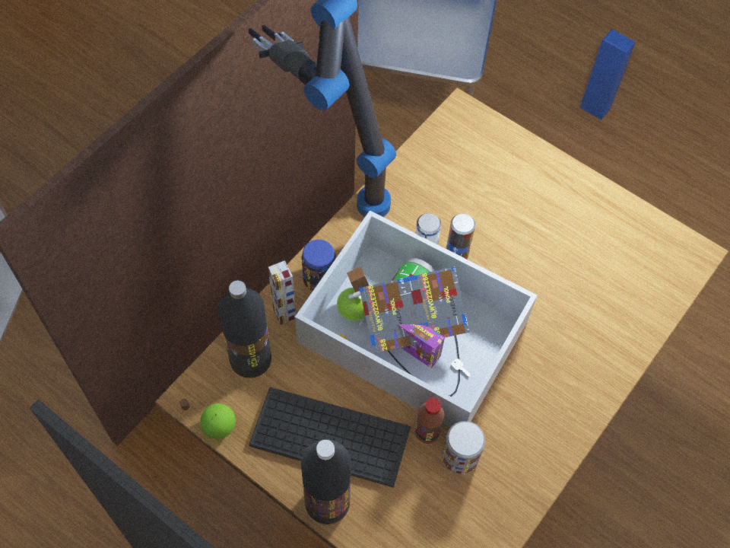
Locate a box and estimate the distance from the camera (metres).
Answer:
(282, 292), 1.980 metres

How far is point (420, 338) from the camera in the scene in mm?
1977

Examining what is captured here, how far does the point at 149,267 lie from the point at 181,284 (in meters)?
0.201

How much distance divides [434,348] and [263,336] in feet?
1.132

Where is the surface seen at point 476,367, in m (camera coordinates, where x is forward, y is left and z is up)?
(2.054, -0.235, -0.198)

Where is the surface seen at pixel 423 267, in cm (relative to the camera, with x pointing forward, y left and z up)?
(207.2, -12.5, 1.4)

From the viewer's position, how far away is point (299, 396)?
6.566ft

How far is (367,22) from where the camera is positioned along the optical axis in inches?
118.34

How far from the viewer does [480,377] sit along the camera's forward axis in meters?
2.044

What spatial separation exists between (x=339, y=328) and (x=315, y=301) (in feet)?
0.340

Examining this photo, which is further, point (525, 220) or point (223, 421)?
point (525, 220)

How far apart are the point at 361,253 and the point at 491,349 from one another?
1.175ft

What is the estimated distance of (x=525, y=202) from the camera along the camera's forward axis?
2267mm

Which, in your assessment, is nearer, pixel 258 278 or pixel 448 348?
pixel 448 348

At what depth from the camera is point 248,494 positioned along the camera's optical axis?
107.74 inches

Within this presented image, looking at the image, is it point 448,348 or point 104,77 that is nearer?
point 448,348

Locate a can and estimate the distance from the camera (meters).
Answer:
[461,234], 2.068 meters

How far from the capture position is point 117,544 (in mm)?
2660

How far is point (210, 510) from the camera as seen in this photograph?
271.2 centimetres
